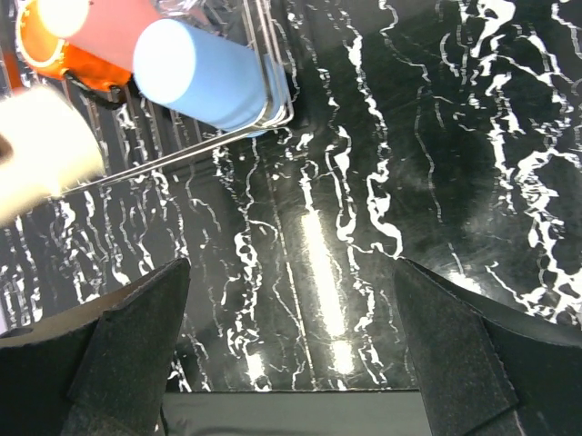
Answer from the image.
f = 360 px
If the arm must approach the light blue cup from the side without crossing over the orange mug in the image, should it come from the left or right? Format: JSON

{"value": "right"}

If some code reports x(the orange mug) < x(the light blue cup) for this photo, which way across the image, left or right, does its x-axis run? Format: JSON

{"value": "right"}

